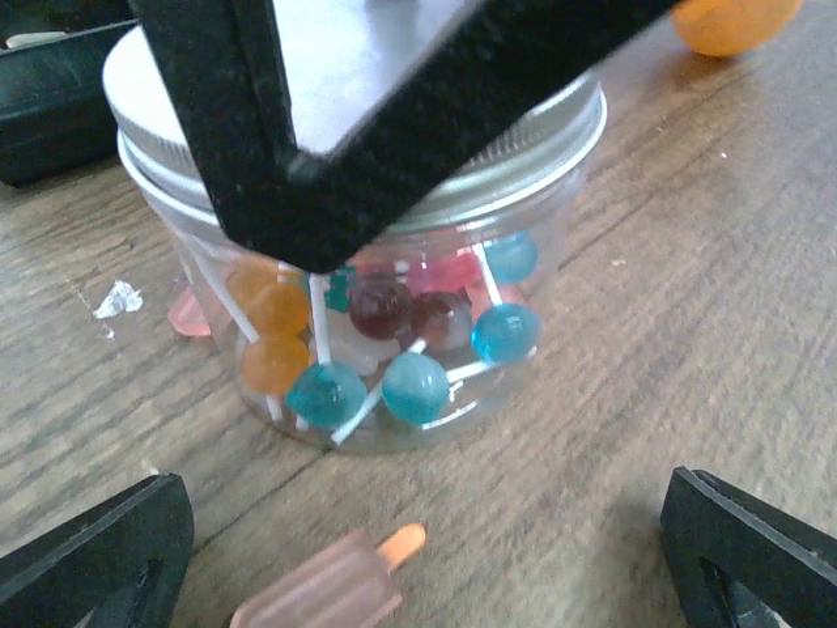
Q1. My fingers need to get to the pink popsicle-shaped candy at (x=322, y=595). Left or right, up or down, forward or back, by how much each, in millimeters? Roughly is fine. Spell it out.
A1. nineteen millimetres left / thirteen millimetres down / nine millimetres back

